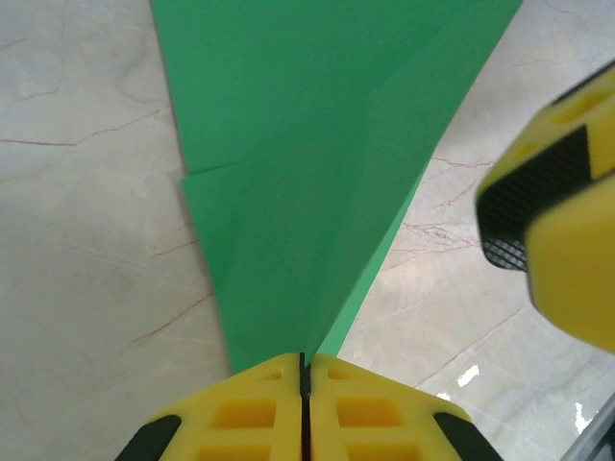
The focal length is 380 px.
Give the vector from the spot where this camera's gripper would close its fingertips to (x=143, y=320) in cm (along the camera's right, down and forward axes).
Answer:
(-4.1, -1.3, 0.3)

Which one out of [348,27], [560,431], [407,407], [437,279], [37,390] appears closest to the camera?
[407,407]

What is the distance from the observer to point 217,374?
105 mm

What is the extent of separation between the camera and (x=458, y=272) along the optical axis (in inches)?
6.12

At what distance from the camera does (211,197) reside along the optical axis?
10.4cm

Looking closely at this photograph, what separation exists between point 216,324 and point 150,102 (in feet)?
0.201

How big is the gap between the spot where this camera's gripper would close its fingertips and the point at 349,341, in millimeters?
38

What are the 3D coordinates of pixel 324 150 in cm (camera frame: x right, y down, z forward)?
(0.7, -2.6, 12.0)

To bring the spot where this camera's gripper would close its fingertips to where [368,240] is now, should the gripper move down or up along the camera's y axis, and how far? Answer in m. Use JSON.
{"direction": "up", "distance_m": 0.032}

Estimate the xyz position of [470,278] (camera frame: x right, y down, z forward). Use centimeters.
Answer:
(7.1, 2.0, 15.9)

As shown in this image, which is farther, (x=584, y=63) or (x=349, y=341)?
(x=584, y=63)

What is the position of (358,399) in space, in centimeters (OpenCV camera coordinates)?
(1.0, 3.1, 6.9)

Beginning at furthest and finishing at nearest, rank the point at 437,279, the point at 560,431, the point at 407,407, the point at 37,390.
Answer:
the point at 560,431
the point at 437,279
the point at 37,390
the point at 407,407

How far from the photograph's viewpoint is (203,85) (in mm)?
102

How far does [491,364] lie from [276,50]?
0.157 m

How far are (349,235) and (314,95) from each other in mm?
46

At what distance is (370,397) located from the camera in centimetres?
6.9

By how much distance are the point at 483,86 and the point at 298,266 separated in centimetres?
11.8

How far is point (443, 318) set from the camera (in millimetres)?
151

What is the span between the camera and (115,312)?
0.092 m

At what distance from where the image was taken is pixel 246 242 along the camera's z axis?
0.356 ft

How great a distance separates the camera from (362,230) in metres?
0.127

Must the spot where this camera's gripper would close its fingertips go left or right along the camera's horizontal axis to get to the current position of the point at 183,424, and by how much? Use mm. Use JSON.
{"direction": "left", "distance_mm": 20}

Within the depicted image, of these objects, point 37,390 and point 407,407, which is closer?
point 407,407

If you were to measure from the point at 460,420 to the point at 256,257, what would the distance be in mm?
67

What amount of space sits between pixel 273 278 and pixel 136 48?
0.070 metres

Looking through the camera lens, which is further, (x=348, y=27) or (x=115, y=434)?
(x=348, y=27)
